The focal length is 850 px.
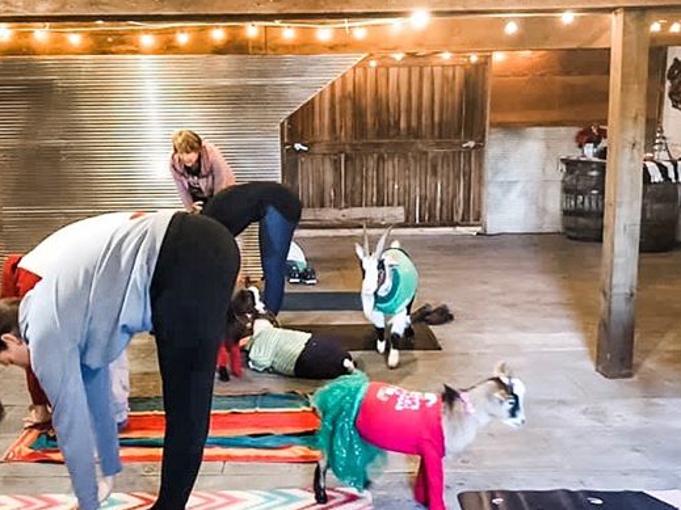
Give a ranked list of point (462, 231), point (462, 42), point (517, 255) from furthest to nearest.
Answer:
1. point (462, 231)
2. point (517, 255)
3. point (462, 42)

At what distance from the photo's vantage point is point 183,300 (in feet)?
7.93

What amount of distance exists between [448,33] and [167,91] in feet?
7.75

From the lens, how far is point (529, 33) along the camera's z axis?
7021 mm

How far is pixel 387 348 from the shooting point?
15.9 ft

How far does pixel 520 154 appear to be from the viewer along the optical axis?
31.7 ft

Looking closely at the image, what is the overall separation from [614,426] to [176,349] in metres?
2.19

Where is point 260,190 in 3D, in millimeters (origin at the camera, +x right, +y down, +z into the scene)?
(-414, -333, 4428)

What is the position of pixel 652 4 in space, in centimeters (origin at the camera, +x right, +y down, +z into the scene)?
(151, -121, 410)

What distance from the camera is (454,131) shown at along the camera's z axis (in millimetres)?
9710

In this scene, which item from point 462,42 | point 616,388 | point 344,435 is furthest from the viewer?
point 462,42

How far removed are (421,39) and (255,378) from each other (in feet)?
11.7

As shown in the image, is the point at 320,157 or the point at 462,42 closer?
the point at 462,42

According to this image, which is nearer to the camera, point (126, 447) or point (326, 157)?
point (126, 447)

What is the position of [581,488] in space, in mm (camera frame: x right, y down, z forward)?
(895, 866, 3122)

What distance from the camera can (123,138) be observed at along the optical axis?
7197 millimetres

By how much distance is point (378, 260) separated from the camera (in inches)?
182

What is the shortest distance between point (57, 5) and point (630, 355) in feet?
11.0

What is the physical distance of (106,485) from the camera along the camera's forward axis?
9.44ft

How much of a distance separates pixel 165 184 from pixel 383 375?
11.4ft

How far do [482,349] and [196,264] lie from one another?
2.87 meters

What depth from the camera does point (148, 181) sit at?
7272 mm

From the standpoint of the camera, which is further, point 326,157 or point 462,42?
point 326,157
